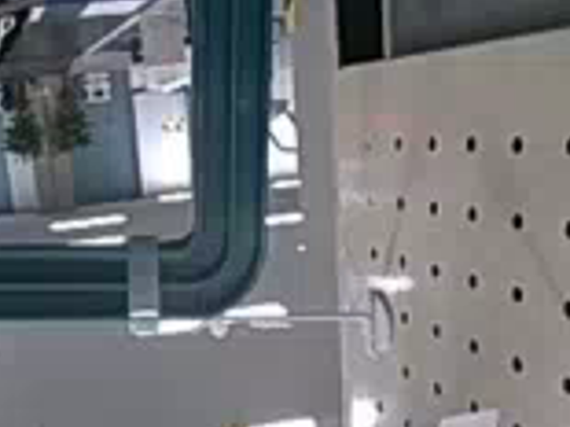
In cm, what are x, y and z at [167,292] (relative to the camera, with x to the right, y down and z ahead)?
(-1.6, 1.1, 10.9)

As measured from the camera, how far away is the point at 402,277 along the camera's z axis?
1.371ft

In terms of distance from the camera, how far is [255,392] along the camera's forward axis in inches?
147.62

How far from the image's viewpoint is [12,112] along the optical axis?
7.212 m

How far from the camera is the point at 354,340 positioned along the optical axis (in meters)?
0.474

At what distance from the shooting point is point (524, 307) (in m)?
0.332

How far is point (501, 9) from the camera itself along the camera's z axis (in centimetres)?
37.7

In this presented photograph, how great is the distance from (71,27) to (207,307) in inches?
300.27

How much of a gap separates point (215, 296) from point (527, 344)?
248mm

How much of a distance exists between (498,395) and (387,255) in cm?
10.1

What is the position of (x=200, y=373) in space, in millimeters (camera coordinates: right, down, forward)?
(-417, 780, 3840)

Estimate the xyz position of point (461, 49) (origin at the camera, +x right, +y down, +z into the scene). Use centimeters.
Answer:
(6.9, -6.6, 35.7)

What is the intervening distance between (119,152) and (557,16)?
7248 millimetres

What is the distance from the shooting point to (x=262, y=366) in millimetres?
3896

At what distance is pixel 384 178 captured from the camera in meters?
0.424

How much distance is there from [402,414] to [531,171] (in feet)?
0.540

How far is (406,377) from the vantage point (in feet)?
1.398

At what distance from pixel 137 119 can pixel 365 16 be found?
711.2cm
